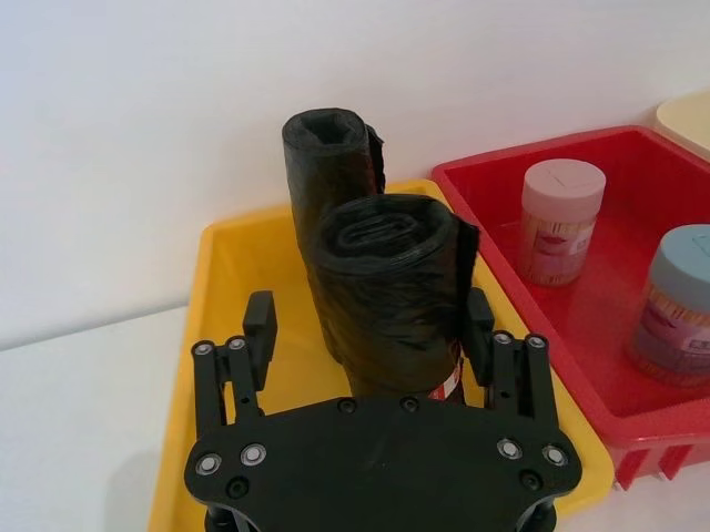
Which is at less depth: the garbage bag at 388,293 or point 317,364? The garbage bag at 388,293.
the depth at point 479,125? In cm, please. 35.0cm.
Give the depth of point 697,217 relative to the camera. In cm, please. 32.2cm.
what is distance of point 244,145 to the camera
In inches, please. 12.6in.
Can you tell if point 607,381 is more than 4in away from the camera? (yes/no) Yes.
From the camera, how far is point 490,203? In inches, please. 15.2in.
